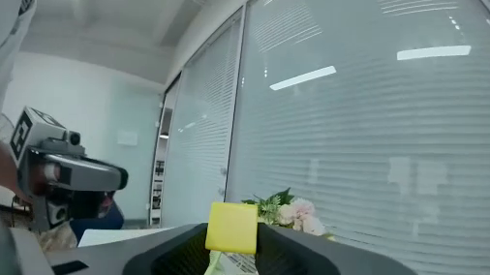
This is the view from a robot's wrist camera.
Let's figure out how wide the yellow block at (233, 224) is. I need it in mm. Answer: 35 millimetres.
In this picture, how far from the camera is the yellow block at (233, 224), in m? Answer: 0.098 metres.
